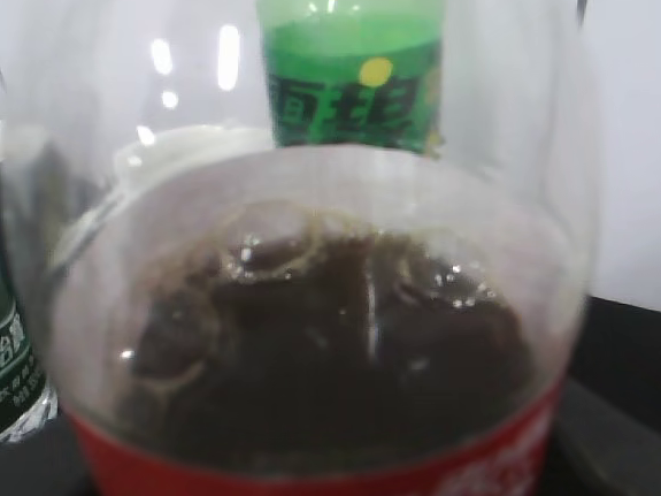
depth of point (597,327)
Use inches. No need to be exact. 9
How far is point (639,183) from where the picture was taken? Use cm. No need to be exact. 24
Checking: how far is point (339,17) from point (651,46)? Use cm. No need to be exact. 13
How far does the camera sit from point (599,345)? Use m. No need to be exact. 0.21
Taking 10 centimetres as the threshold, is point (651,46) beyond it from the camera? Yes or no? Yes
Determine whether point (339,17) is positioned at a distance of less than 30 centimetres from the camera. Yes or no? Yes
